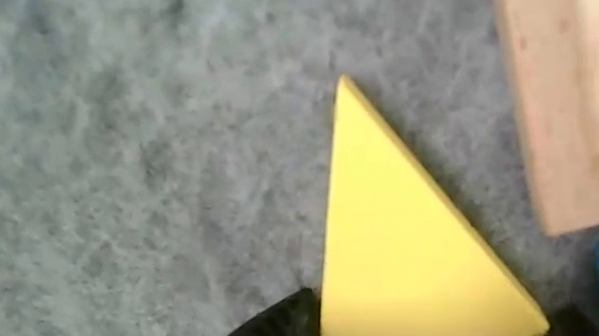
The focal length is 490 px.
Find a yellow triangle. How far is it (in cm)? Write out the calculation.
Pixel: (424, 309)
Opposite edges: (324, 268), (513, 277)
Size in the image = √((513 - 324)² + (277 - 268)²) = 189 px
Physical size ≈ 3.8 cm
Depth = focal length × physical size / size in the image = 490 × 3.8 / 189 = 9.9 cm
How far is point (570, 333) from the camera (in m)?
0.10
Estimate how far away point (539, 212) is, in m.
0.09
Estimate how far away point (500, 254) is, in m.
0.10
